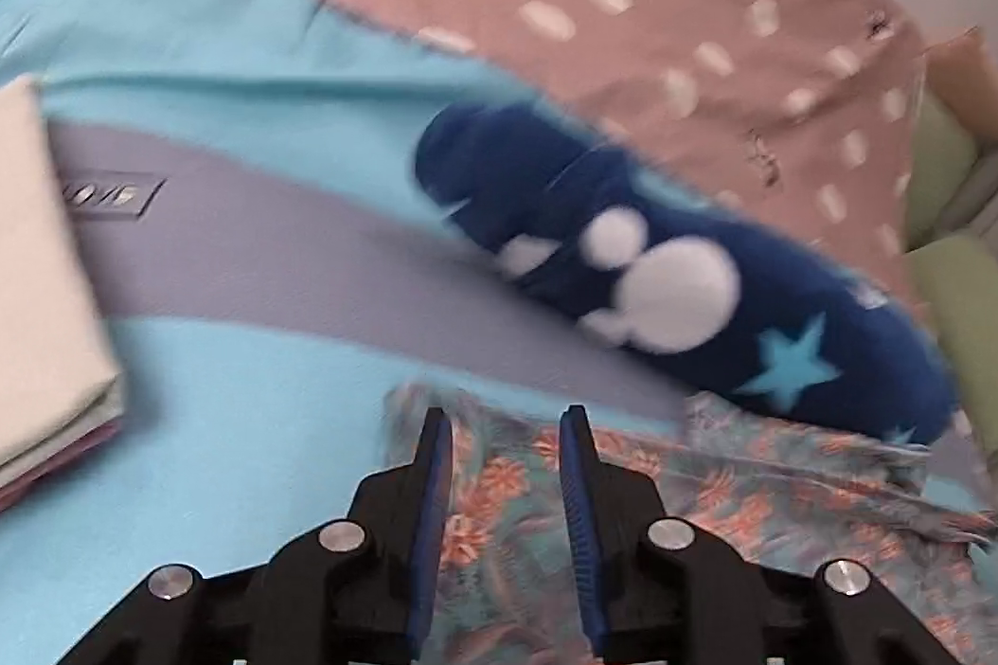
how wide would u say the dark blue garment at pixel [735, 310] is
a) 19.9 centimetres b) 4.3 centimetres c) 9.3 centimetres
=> c) 9.3 centimetres
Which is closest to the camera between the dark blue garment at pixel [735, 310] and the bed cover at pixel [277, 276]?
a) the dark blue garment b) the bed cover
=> b) the bed cover
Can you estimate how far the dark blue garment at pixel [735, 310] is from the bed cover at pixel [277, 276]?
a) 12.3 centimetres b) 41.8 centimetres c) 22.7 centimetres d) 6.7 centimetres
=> c) 22.7 centimetres
